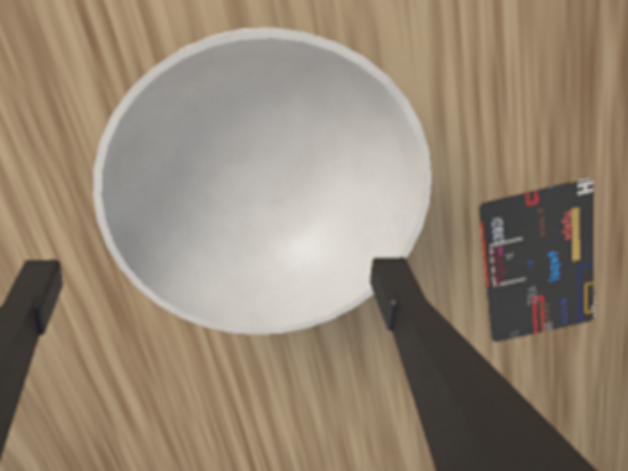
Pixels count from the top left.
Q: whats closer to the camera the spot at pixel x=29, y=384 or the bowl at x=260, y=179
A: bowl at x=260, y=179
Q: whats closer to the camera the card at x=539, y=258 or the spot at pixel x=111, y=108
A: spot at pixel x=111, y=108
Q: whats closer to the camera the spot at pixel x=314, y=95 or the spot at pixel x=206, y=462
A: spot at pixel x=314, y=95
